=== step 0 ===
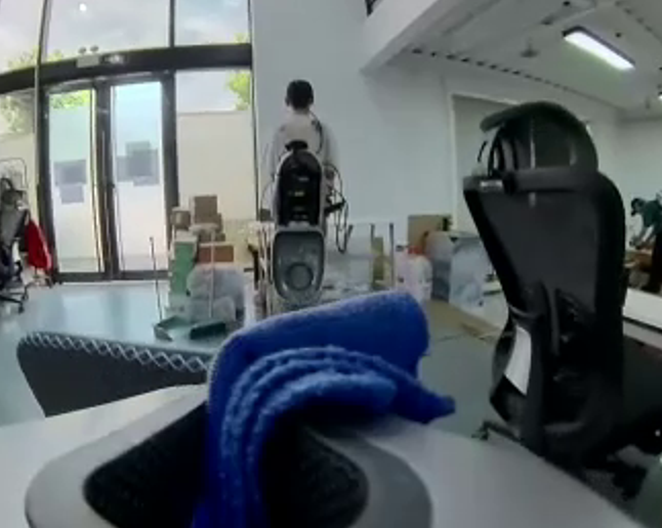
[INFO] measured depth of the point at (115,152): 9.1 ft
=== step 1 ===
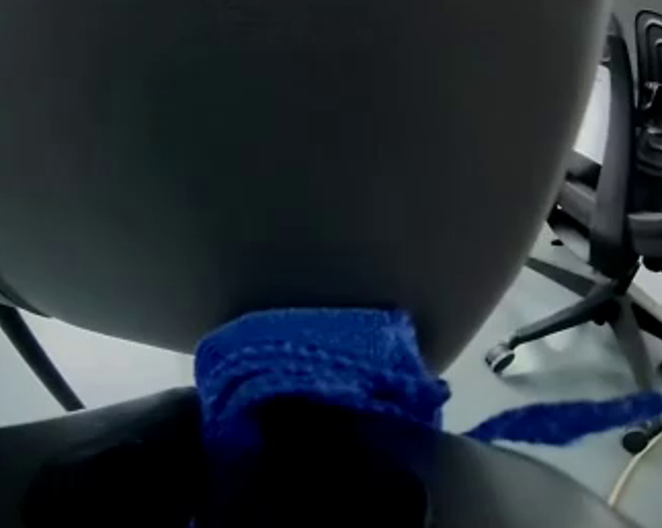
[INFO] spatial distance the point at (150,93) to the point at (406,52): 0.4 ft
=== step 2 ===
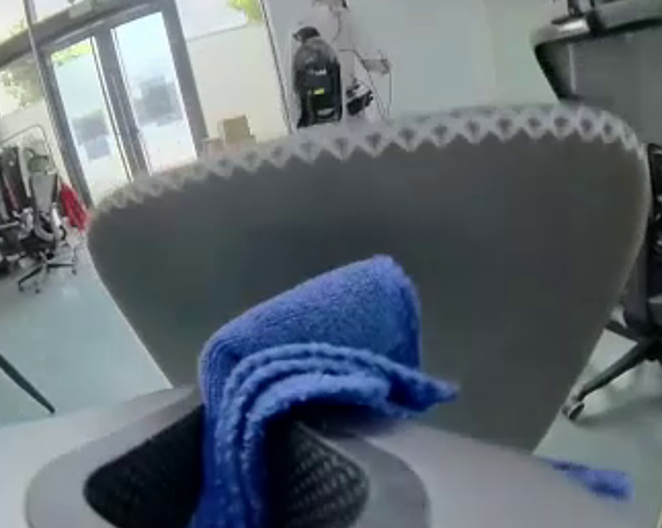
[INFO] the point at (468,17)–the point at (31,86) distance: 16.5 ft
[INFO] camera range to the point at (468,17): 9.4 ft
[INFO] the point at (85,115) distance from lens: 8.2 ft
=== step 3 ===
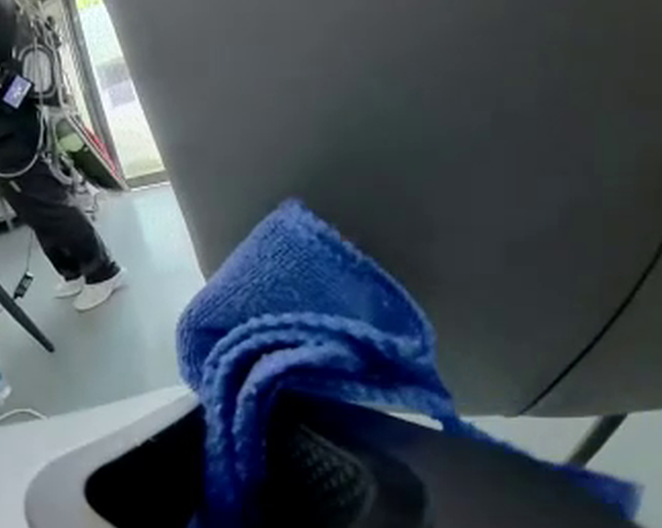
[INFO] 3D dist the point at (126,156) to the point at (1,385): 9.9 ft
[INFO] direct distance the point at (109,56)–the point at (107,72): 0.6 ft
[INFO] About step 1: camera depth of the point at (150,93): 0.4 ft
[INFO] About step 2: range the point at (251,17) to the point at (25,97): 9.2 ft
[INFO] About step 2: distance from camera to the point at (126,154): 9.2 ft
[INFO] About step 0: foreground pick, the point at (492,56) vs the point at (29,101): The point at (29,101)
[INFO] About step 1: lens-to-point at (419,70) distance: 0.5 ft
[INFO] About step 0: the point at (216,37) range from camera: 9.3 ft
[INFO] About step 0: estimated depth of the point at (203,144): 10.1 ft
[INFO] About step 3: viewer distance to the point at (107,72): 7.8 ft
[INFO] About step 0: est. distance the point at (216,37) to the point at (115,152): 5.8 ft
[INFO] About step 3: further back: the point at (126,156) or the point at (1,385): The point at (126,156)
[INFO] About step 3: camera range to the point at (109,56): 7.5 ft
